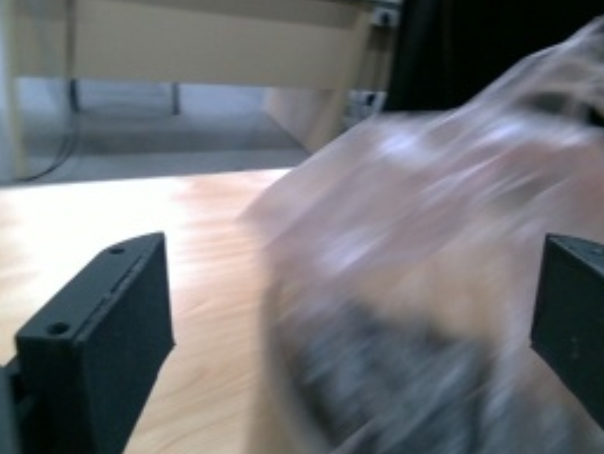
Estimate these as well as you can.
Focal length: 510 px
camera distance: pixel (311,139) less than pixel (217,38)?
No
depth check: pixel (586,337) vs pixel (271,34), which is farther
Pixel (271,34)
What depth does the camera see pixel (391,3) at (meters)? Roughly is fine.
1.8 m
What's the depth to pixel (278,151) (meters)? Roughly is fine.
2.2 m
